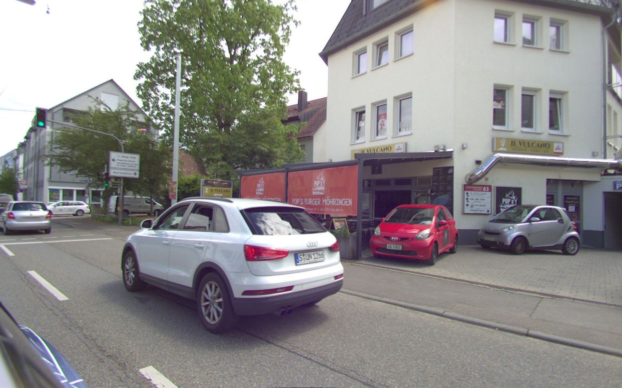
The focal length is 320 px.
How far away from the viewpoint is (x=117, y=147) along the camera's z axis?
20977 mm

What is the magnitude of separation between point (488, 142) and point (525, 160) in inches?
54.7

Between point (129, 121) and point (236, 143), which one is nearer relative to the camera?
point (236, 143)

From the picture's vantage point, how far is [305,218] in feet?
13.9

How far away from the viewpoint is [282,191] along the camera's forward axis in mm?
11492

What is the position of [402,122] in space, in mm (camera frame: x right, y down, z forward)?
(4160, -2940, 13915)

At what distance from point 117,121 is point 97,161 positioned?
9.16ft

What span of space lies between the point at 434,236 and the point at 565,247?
5484 mm

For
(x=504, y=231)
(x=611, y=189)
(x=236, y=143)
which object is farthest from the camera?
(x=236, y=143)

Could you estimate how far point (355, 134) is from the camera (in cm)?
1596

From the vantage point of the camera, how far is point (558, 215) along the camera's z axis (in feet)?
33.3

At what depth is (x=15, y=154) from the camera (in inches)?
2821

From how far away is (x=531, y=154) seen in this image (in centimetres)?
1223

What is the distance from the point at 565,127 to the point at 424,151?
6911 mm

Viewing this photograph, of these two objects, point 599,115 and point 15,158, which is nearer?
point 599,115

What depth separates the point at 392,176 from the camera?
13864 millimetres

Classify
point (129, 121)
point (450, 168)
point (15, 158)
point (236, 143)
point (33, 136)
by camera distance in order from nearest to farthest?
point (450, 168) < point (236, 143) < point (129, 121) < point (33, 136) < point (15, 158)

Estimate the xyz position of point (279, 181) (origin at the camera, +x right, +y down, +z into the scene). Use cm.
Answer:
(-95, -40, 1164)

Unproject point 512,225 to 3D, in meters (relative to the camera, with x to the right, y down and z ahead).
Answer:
(6.30, 0.96, 9.85)

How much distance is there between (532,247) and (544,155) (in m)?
6.11

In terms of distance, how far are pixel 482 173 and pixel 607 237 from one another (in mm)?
6386

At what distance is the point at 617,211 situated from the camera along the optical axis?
51.5ft

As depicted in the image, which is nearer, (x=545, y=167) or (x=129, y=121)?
(x=545, y=167)
